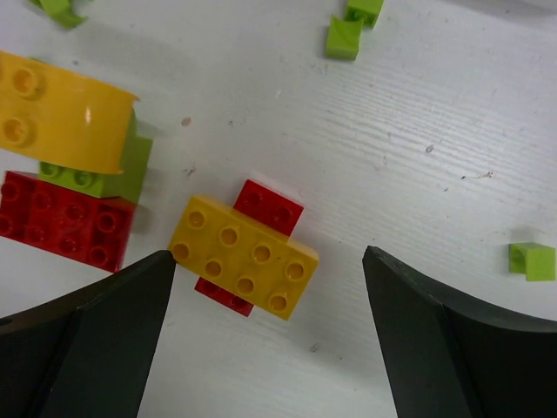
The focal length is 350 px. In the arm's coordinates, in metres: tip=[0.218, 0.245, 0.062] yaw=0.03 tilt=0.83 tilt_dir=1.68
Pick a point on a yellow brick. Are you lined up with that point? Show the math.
Yellow brick: at (229, 248)
Where the gripper would land if lowered straight down: (268, 255)
Error right in the picture ≈ -0.017 m
Error up in the picture ≈ 0.004 m
Picture right, in the arm's axes = (cos(yaw), sin(yaw)) = (cos(0.03), sin(0.03)) = (1.000, 0.030)
Picture up, in the arm's axes = (-sin(yaw), cos(yaw)) = (-0.030, 1.000)
Move = error right * picture right + error up * picture up = -0.017 * (1.000, 0.030) + 0.004 * (-0.030, 1.000) = (-0.017, 0.003) m
Target = tip + move = (0.218, 0.245) + (-0.017, 0.003) = (0.201, 0.248) m
Length of the move = sqrt((-0.017)^2 + 0.003^2) = 0.017 m
Lined up (within 0.02 m)? 0.017 < 0.02, so yes
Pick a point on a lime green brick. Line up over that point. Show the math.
Lime green brick: at (531, 259)
Where the gripper would land if lowered straight down: (268, 255)
Error right in the picture ≈ 0.125 m
Error up in the picture ≈ -0.007 m
Picture right, in the arm's axes = (cos(yaw), sin(yaw)) = (cos(0.03), sin(0.03)) = (1.000, 0.030)
Picture up, in the arm's axes = (-sin(yaw), cos(yaw)) = (-0.030, 1.000)
Move = error right * picture right + error up * picture up = 0.125 * (1.000, 0.030) + (-0.007) * (-0.030, 1.000) = (0.125, -0.003) m
Target = tip + move = (0.218, 0.245) + (0.125, -0.003) = (0.343, 0.242) m
Length of the move = sqrt(0.125^2 + (-0.003)^2) = 0.125 m
Lined up already (within 0.02 m)? 0.125 >= 0.02, so no
